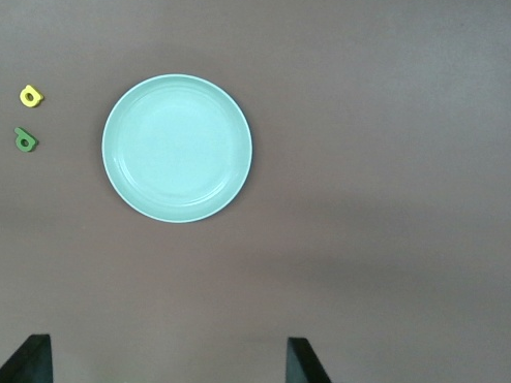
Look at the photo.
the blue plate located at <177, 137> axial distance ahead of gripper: 40 centimeters.
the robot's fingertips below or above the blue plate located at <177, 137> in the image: Below.
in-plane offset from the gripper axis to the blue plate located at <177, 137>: 2 centimeters left, 10 centimeters up.
